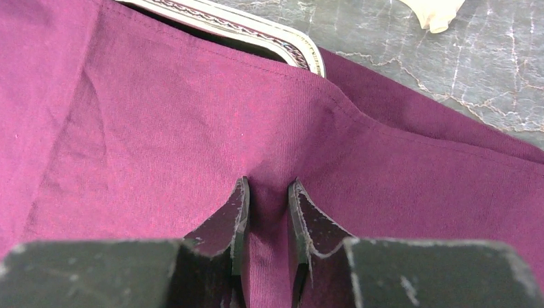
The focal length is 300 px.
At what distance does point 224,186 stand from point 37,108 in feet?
0.525

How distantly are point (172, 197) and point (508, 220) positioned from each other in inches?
7.57

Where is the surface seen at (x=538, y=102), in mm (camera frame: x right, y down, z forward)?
(150, -29, 164)

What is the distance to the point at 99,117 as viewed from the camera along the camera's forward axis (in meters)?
0.196

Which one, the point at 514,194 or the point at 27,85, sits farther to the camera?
the point at 27,85

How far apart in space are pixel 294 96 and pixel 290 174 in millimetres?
36

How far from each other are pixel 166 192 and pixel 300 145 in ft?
0.304

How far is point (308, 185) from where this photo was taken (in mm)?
162

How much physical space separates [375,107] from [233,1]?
13.2 centimetres

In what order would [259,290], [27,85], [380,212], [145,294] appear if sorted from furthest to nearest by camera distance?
[27,85] > [380,212] > [259,290] > [145,294]

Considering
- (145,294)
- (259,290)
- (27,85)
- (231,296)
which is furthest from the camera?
(27,85)

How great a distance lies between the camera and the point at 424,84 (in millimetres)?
181

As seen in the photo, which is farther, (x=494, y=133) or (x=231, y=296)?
(x=494, y=133)

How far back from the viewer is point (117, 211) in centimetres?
19.5

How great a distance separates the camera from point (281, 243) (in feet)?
0.476

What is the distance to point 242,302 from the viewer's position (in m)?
0.070

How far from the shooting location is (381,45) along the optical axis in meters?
0.189

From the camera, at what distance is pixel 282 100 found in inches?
5.62

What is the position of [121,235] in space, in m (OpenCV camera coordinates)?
(-0.099, 0.054, 0.196)

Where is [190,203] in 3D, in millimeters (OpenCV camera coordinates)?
(-48, 29, 176)

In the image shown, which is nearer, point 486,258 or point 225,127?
point 486,258

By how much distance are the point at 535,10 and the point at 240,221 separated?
0.201 m

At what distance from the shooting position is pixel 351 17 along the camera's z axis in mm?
195
